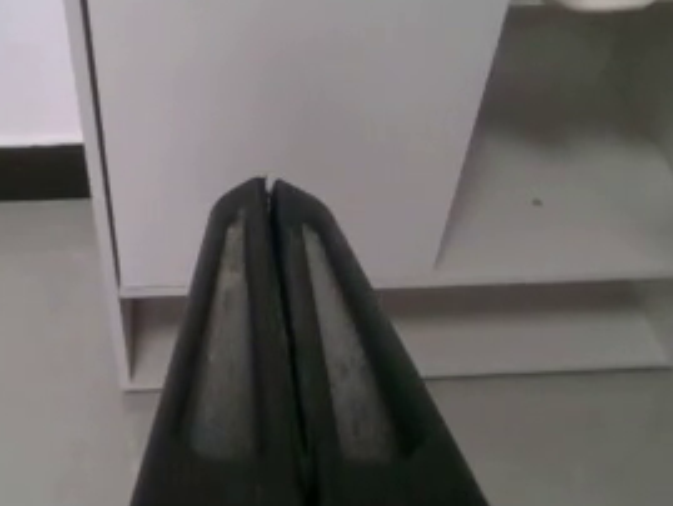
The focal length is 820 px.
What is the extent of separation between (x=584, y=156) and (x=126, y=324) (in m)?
0.446

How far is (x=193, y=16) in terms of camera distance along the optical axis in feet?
1.534

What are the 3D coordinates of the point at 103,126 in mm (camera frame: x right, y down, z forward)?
(-151, -82, 509)

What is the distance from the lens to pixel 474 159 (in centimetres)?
77.6

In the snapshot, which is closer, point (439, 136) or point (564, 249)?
point (439, 136)

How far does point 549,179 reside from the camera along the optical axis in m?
0.772

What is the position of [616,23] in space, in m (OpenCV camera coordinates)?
(0.265, -0.222, 0.838)

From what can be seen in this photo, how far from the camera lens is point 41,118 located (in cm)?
81.7

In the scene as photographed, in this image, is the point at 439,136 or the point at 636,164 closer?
the point at 439,136

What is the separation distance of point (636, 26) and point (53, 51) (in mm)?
557

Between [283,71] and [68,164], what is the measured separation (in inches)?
16.90

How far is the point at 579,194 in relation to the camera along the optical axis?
30.12 inches

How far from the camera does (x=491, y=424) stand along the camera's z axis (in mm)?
777

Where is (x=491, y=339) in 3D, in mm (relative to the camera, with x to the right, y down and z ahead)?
(144, 83, 821)

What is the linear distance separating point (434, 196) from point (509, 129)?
230 millimetres

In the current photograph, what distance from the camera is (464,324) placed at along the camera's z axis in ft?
2.712

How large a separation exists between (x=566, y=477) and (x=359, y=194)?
337 mm

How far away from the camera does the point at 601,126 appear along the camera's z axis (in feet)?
2.705

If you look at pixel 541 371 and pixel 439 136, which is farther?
pixel 541 371

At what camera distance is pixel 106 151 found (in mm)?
523

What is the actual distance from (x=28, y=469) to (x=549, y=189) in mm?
521
